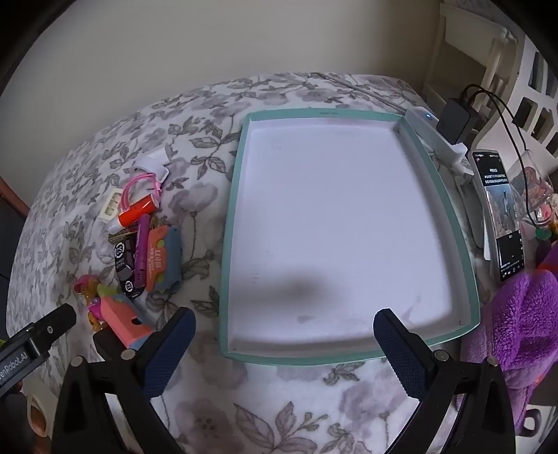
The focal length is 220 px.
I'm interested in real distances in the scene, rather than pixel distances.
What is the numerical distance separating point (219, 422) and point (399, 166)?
1.135 ft

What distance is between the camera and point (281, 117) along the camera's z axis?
0.856ft

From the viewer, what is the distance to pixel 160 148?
9.82 inches

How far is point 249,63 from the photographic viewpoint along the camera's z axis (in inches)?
13.82

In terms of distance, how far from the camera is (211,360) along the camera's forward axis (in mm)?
165

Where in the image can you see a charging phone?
(499, 213)

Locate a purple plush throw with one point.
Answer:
(523, 314)

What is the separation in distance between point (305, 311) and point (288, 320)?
0.053 feet

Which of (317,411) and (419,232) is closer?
(317,411)

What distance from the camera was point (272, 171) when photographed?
0.786ft

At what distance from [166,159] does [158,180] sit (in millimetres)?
46

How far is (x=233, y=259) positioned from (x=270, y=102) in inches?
11.24

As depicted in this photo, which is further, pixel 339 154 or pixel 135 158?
pixel 135 158

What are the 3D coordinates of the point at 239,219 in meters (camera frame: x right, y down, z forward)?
(-0.044, -0.027, 0.213)

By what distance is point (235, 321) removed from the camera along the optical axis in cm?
17.6

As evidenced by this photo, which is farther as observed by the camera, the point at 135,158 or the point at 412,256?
the point at 135,158

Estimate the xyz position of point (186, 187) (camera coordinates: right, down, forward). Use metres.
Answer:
(-0.124, -0.076, 0.249)

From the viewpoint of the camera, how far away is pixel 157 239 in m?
0.197

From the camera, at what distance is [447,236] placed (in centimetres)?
18.3
